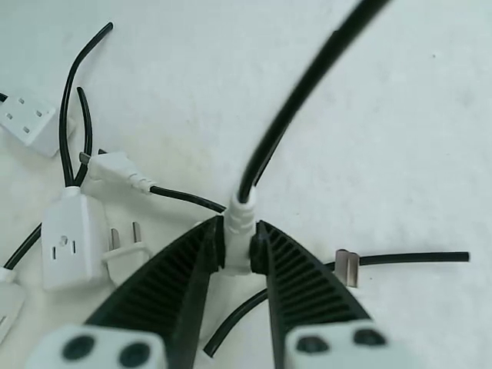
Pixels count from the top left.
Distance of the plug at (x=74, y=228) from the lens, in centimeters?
18.1 centimeters
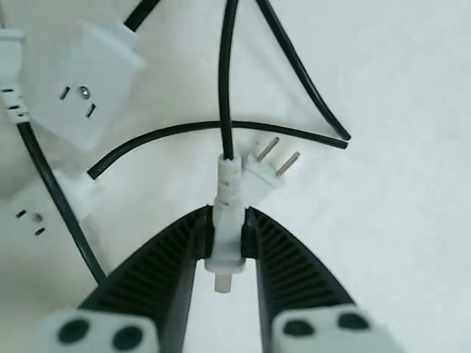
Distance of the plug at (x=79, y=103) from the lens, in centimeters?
13.8 centimeters
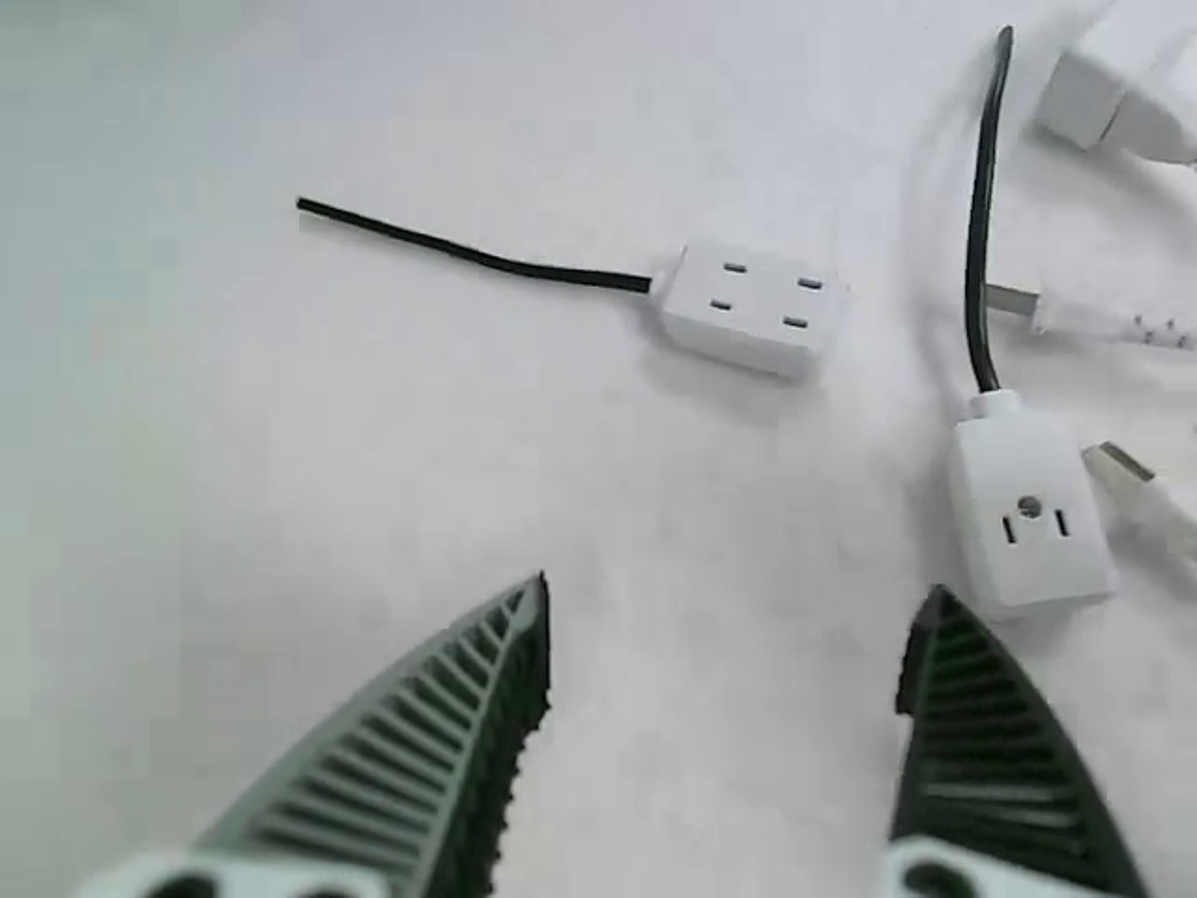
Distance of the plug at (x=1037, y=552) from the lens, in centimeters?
19.9 centimeters
